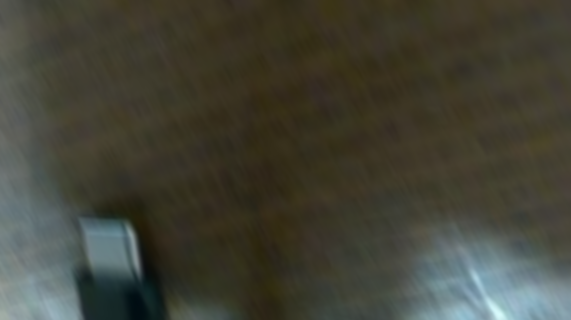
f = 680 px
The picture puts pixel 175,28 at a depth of 7.8 centimetres.
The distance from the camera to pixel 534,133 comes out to 8.1 centimetres.
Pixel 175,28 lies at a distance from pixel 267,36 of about 1.1 centimetres.
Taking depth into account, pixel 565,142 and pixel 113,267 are 5.5 centimetres apart.
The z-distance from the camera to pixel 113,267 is 8.5 centimetres.
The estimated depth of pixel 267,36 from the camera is 7.8 centimetres.
